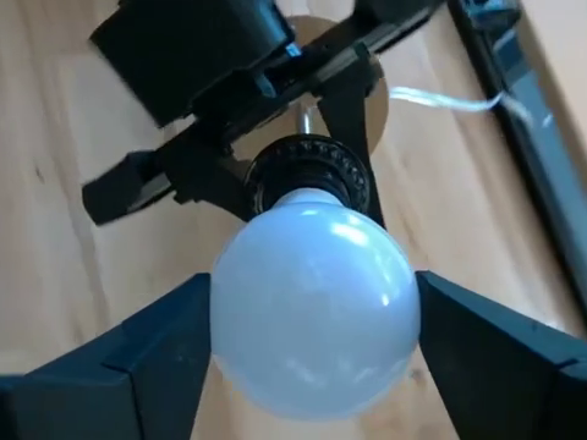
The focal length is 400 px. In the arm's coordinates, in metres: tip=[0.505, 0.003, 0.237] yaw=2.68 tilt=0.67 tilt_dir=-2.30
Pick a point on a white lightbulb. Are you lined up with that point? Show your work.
White lightbulb: at (316, 306)
Where the gripper would land, going straight down: (316, 288)
Offset right in the image ≈ -0.006 m
Offset up in the image ≈ -0.006 m
Image right, in the arm's axes = (cos(yaw), sin(yaw)) = (cos(2.68), sin(2.68)) = (-0.895, 0.445)
Image up, in the arm's axes = (-sin(yaw), cos(yaw)) = (-0.445, -0.895)
Move = offset right × image right + offset up × image up = -0.006 × (-0.895, 0.445) + (-0.006) × (-0.445, -0.895) = (0.008, 0.003) m
New position = tip + move = (0.505, 0.003) + (0.008, 0.003) = (0.513, 0.006) m
Distance to move = √(0.008² + 0.003²) = 0.009 m
Lined up (within 0.02 m)? 0.009 < 0.02, so yes
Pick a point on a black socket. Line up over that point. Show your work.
Black socket: at (269, 171)
Where the gripper would land, going straight down: (316, 288)
Offset right in the image ≈ -0.005 m
Offset up in the image ≈ 0.055 m
Image right, in the arm's axes = (cos(yaw), sin(yaw)) = (cos(2.68), sin(2.68)) = (-0.895, 0.445)
Image up, in the arm's axes = (-sin(yaw), cos(yaw)) = (-0.445, -0.895)
Move = offset right × image right + offset up × image up = -0.005 × (-0.895, 0.445) + 0.055 × (-0.445, -0.895) = (-0.020, -0.051) m
New position = tip + move = (0.505, 0.003) + (-0.020, -0.051) = (0.485, -0.048) m
Distance to move = √((-0.020)² + (-0.051)²) = 0.055 m
Lined up before moving (within 0.02 m)? 0.055 ≥ 0.02, so no
